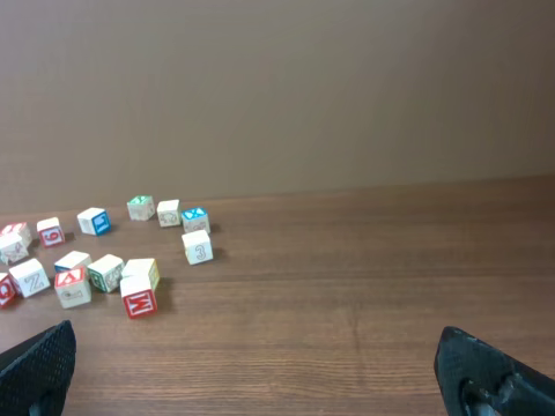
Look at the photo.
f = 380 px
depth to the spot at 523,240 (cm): 46.1
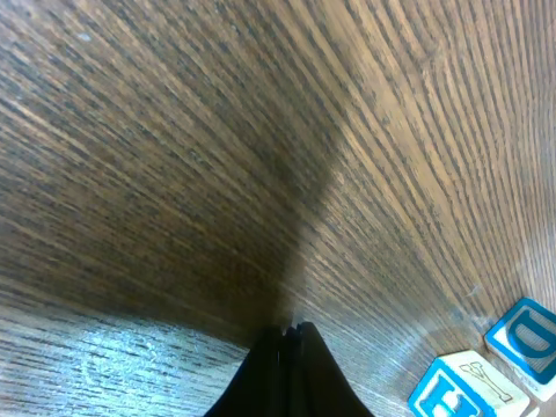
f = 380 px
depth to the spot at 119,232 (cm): 6.4
